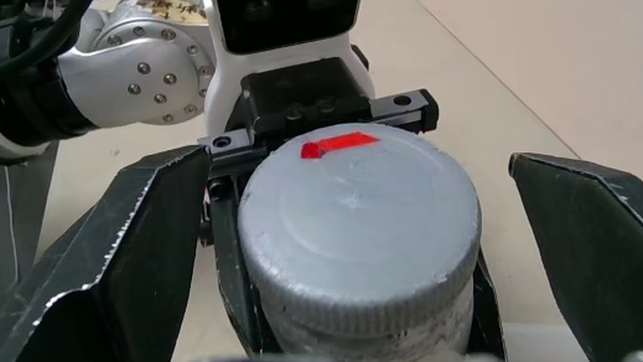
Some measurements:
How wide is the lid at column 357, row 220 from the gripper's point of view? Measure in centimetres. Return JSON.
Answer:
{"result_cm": 4.5}
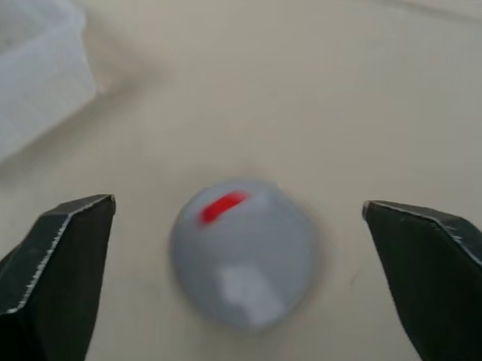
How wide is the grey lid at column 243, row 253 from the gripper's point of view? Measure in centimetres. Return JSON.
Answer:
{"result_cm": 6.2}
